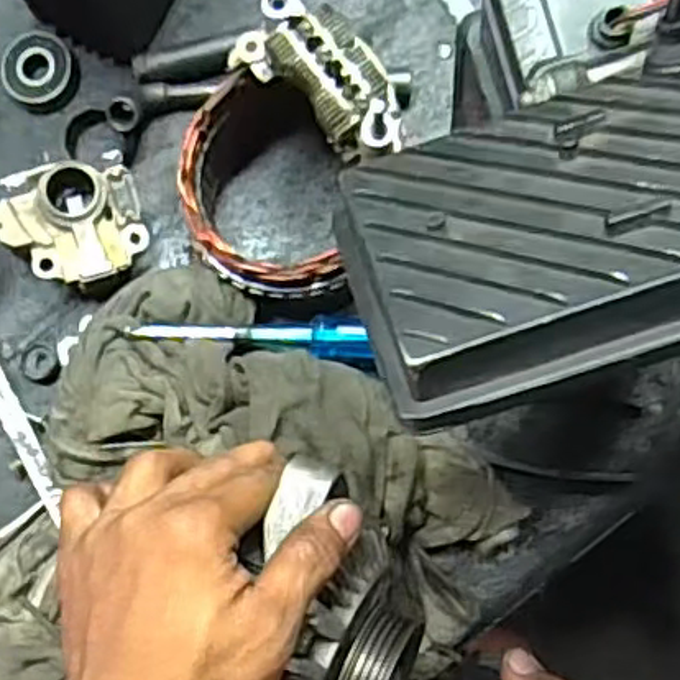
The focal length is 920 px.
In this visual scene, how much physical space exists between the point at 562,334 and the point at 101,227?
320mm

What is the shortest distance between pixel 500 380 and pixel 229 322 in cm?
24.8

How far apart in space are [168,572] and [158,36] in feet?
1.114

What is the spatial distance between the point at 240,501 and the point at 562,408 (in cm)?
21.2

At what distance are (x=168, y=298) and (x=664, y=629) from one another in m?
1.063

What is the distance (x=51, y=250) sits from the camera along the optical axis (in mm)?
497

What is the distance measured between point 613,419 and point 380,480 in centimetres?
13.3

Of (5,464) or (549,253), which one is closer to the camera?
(549,253)

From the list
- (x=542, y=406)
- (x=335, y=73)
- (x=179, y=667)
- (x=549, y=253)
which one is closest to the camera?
(x=549, y=253)

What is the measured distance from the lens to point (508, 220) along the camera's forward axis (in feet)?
0.903

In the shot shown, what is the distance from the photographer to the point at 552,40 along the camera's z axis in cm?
35.3

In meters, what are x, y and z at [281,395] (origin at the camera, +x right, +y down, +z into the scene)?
(-0.028, 0.027, 0.436)

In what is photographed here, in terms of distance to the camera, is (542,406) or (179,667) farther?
(542,406)

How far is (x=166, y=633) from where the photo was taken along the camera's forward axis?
314mm

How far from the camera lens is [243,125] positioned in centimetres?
53.7

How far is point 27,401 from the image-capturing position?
50.5 cm

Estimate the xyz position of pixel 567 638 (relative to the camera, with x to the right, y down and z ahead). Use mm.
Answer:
(316, 416, 1253)

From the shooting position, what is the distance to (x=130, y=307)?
1.586ft

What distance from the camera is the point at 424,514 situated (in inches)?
18.56

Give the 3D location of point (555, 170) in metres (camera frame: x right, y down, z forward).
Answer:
(0.062, -0.048, 0.287)

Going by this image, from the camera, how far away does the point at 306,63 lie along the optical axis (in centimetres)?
43.6

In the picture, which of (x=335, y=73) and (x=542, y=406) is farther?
(x=542, y=406)

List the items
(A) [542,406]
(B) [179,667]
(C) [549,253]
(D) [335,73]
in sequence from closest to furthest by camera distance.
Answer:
(C) [549,253] → (B) [179,667] → (D) [335,73] → (A) [542,406]
